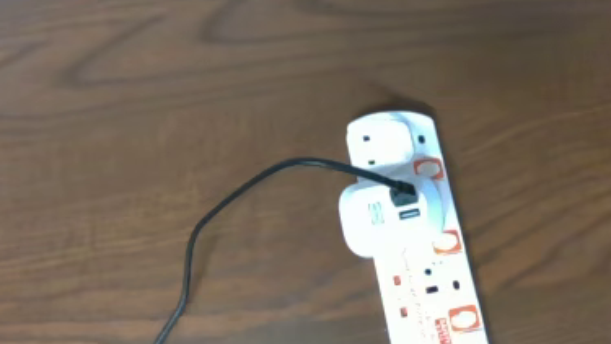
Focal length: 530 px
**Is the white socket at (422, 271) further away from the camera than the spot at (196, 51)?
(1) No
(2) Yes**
(1)

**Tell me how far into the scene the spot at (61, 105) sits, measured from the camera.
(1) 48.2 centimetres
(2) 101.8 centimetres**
(1)

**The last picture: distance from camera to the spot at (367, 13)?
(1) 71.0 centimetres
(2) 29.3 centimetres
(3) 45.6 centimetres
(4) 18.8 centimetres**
(3)

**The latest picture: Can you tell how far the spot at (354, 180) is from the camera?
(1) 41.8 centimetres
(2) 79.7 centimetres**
(1)

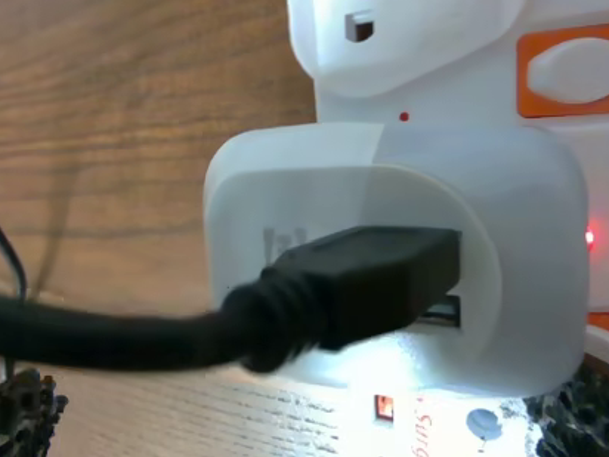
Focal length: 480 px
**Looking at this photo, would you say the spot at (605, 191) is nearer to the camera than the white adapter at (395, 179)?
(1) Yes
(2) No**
(2)

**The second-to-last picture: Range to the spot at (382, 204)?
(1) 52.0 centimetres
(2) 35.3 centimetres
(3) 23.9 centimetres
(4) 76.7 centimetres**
(2)

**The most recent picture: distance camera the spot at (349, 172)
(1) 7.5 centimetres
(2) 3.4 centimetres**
(1)

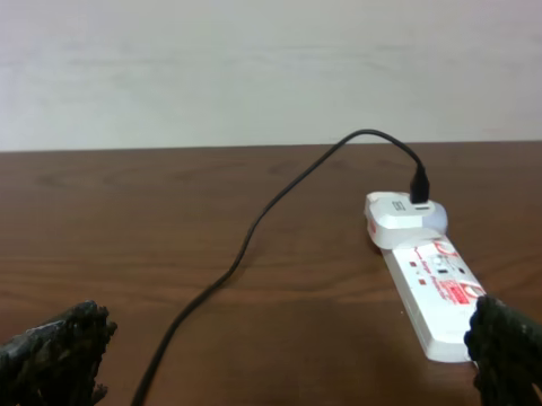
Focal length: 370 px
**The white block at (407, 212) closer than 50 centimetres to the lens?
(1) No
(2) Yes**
(2)

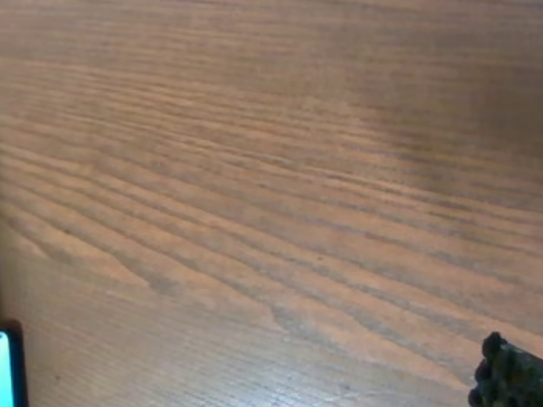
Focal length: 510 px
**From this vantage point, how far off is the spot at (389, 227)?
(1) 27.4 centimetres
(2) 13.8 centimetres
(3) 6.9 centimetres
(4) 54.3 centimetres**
(1)

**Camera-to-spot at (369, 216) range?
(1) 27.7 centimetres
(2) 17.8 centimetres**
(1)

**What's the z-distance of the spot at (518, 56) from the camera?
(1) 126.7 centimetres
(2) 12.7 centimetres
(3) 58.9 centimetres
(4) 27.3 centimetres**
(4)

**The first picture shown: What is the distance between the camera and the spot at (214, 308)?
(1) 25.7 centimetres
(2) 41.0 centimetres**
(2)

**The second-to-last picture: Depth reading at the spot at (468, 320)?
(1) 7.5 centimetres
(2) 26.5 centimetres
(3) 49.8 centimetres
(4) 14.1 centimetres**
(2)

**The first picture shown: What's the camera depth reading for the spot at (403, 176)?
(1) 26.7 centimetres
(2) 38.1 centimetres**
(2)

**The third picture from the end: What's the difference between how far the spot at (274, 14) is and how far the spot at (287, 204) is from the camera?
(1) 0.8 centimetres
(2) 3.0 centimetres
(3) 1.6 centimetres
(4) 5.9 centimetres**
(4)

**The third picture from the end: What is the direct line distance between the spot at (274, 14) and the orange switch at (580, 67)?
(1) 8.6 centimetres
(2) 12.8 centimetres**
(1)

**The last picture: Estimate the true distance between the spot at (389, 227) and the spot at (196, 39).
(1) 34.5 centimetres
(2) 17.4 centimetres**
(2)

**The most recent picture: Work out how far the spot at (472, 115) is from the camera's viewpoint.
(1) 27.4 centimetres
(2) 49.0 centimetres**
(1)

